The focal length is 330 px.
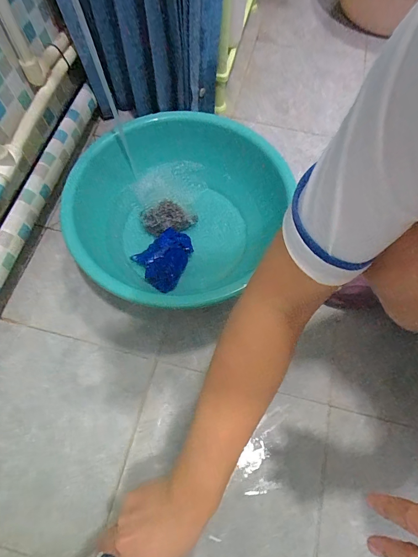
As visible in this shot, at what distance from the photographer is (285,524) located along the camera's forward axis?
0.479 meters

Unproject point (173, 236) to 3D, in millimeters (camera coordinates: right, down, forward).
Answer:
(-68, -79, 628)

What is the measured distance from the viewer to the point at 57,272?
643 millimetres

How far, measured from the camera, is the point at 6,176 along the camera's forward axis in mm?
551

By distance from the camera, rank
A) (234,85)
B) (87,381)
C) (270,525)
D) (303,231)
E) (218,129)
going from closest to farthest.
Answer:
(303,231)
(270,525)
(87,381)
(218,129)
(234,85)

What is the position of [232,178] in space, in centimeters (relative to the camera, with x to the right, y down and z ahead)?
(4.7, -20.4, 67.6)

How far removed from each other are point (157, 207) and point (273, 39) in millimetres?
684

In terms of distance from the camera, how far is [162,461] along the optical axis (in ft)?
1.650

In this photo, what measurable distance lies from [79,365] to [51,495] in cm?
19.2

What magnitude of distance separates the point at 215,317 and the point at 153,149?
352 mm

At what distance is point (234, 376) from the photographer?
0.985 ft

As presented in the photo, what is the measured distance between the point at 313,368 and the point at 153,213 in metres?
0.411

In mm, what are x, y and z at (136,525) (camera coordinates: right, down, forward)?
(-69, 235, 310)

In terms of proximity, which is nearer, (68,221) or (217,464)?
(217,464)

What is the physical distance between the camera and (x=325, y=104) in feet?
2.776

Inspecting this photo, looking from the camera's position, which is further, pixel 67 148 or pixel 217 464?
pixel 67 148

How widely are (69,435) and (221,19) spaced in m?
0.752

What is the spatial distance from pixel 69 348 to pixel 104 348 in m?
0.062

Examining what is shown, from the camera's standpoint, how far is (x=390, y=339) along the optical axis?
0.586 m

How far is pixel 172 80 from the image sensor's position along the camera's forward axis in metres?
0.624

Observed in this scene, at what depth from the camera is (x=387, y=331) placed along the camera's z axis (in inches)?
23.10

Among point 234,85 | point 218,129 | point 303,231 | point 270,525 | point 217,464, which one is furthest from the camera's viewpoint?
point 234,85

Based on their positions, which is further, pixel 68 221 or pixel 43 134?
pixel 43 134
